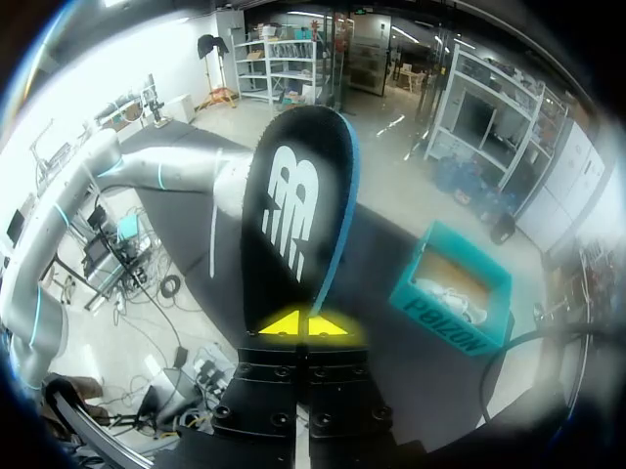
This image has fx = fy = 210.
Which is more close to camera, the surface at [169, 387] or the shoebox near [440, 317]?
Answer: The shoebox near [440, 317].
Which is more close to camera, the surface at [372, 162] or the surface at [185, 287]?
Answer: The surface at [185, 287].
Which is more close to camera, the surface at [450, 153] or the surface at [244, 105]?
Answer: The surface at [450, 153].
Which is more close to camera, the surface at [143, 144] or the surface at [329, 61]?
Answer: The surface at [143, 144].
Can you measure the surface at [329, 61] to the shoebox near [440, 317] in centimetres?
Answer: 374 cm.
How far do you reckon the surface at [372, 162] is from the surface at [244, 105] in centimetres?
Answer: 334 cm.
